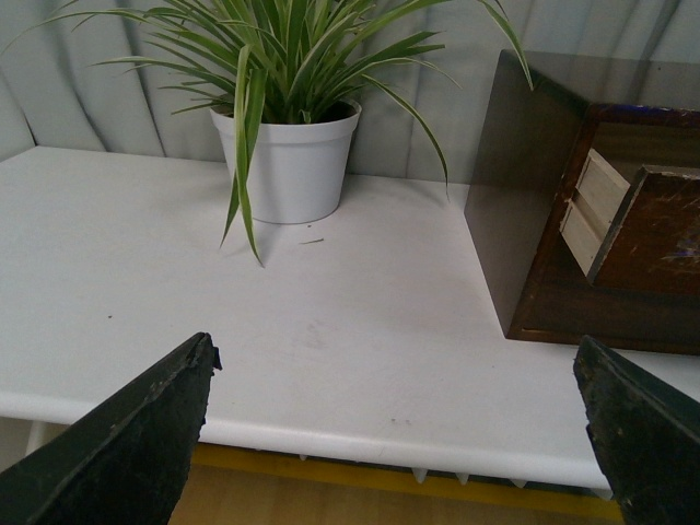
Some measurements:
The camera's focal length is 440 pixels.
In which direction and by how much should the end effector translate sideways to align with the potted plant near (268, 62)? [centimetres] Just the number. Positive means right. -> -9.5
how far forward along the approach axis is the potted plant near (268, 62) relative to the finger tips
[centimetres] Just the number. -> 43.1
